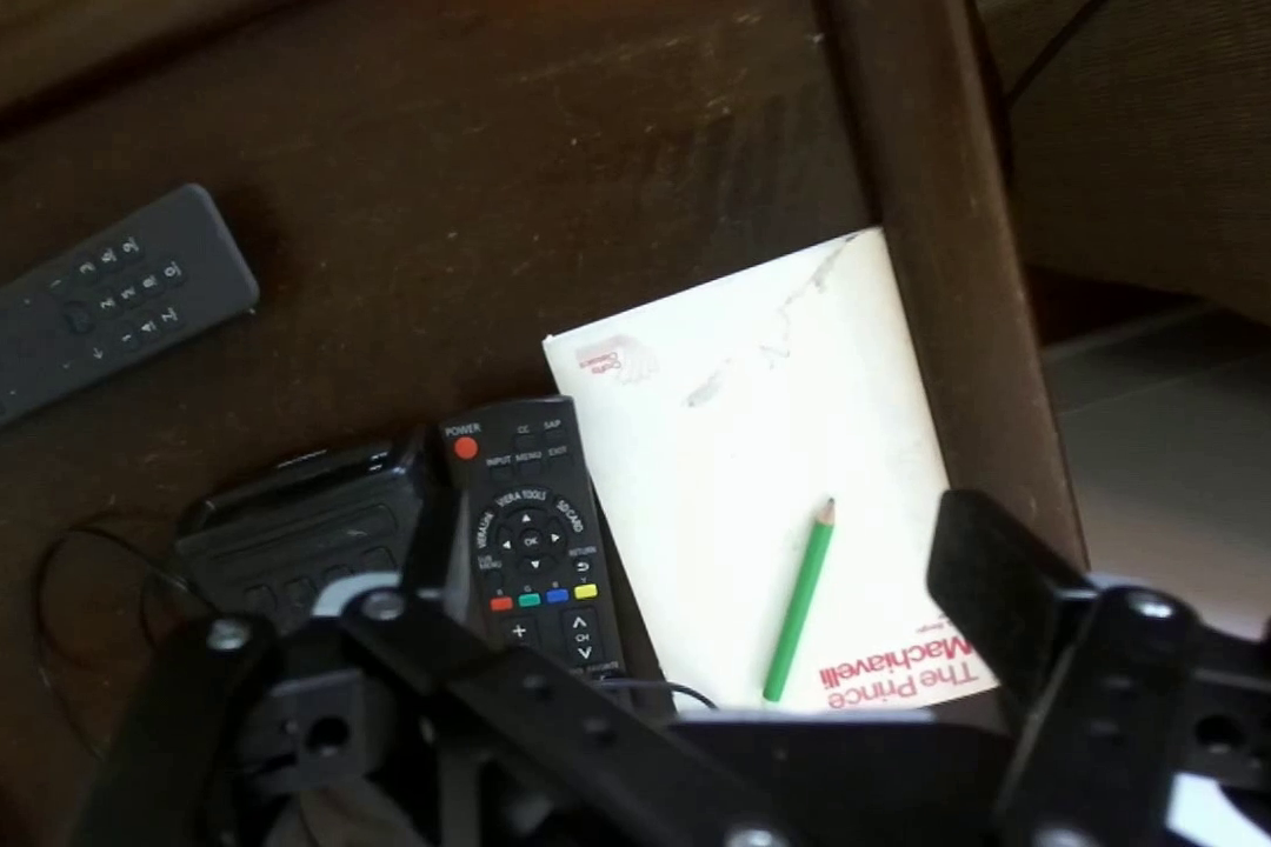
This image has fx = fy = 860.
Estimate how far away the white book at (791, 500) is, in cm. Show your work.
Physical size ≈ 12.3 cm
Edge pixels: (619, 554), (942, 454)
Size in pixels = √((942 - 619)² + (554 - 454)²) = 338 px
Depth = focal length × physical size / size in pixels = 860 × 12.3 / 338 = 31.3 cm
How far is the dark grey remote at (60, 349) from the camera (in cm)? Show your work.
Physical size ≈ 4.3 cm
Edge pixels: (22, 278), (81, 389)
Size in pixels = √((81 - 22)² + (389 - 278)²) = 126 px
Depth = focal length × physical size / size in pixels = 860 × 4.3 / 126 = 29.3 cm
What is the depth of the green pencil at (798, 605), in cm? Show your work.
Physical size ≈ 8.4 cm
Edge pixels: (769, 701), (832, 499)
Size in pixels = √((832 - 769)² + (701 - 499)²) = 212 px
Depth = focal length × physical size / size in pixels = 860 × 8.4 / 212 = 34.1 cm
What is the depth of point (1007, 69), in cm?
77.9
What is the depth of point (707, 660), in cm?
34.1
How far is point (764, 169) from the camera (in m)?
0.297
